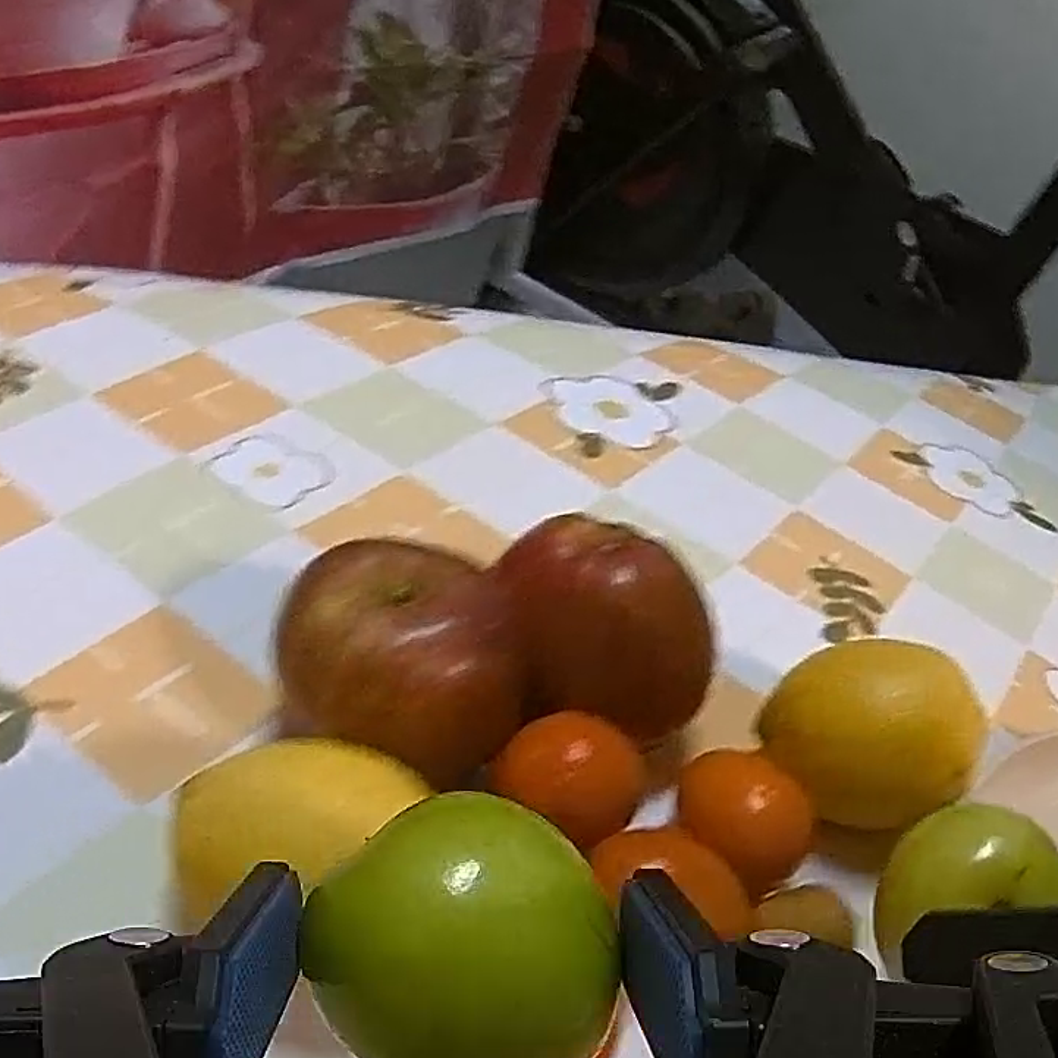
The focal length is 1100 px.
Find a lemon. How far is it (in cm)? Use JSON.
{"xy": [881, 728], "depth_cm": 28.2}
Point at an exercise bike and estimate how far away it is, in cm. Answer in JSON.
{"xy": [677, 172], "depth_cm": 133.1}
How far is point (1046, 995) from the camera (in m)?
0.084
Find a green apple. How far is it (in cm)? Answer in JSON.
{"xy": [457, 954], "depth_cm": 13.5}
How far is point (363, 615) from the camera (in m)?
0.262
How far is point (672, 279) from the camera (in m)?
1.423
